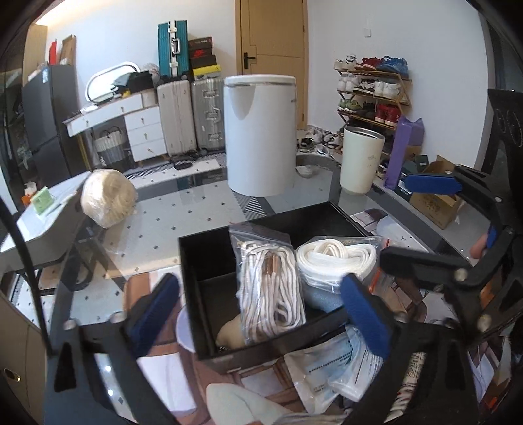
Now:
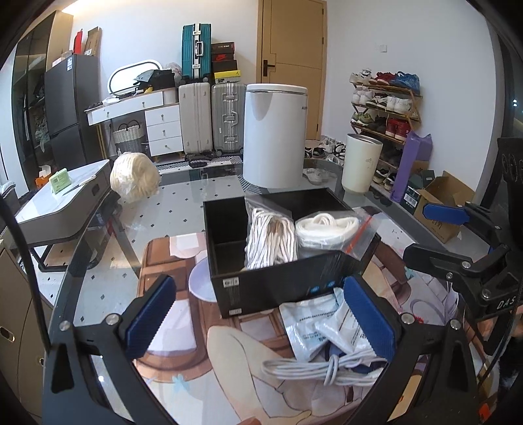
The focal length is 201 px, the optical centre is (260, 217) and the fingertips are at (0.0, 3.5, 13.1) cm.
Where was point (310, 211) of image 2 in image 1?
[311, 230]
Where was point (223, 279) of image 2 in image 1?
[214, 358]
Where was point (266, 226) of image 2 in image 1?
[261, 266]
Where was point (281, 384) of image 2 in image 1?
out of view
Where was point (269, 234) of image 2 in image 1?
[265, 277]
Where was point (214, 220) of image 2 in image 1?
[195, 253]
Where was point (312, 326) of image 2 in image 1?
[325, 380]
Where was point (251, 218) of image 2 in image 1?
[241, 257]
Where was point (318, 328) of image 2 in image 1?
[332, 384]
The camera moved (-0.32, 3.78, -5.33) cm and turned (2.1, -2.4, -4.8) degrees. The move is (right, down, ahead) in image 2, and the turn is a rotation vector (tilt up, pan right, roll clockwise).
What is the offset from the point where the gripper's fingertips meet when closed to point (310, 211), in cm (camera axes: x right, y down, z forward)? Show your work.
Match in image 1: (311, 230)
Lens distortion: small
Without the rotation = (311, 230) rotated by (-2.1, 2.4, 4.8) degrees = (319, 242)
Parallax in y = 242 - 211 = 31 px
Pixels from centre = 242 - 217 = 25 px
Depth = (focal length * move down - pixels from centre * move ahead) / parallax = (201 * 3.78 - 25 * (-5.33)) / 31 = (759.78 - (-133.25)) / 31 = 893.03 / 31 = 28.8 cm
Right of the camera = (x - centre x) * depth / focal length = (310 - 260) * 28.8 / 201 = 7.2 cm
Down from the camera = (y - centre y) * depth / focal length = (211 - 217) * 28.8 / 201 = -0.9 cm
Offset = (right, down, depth) - fingertips = (7.2, -0.9, 28.8) - (0.0, 3.5, 13.1) = (7.2, -4.4, 15.7) cm
Between the fingers? no
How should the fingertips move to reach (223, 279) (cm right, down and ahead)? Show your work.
Match in image 1: (214, 358)
Lens distortion: too large to triangulate
Estimated depth ≈ 14.8 cm
Right of the camera ≈ -2.9 cm
Down from the camera ≈ 4.7 cm
Offset = (right, down, depth) - fingertips = (-2.9, 4.7, 14.8) - (0.0, 3.5, 13.1) = (-2.9, 1.2, 1.7) cm
Between the fingers? maybe
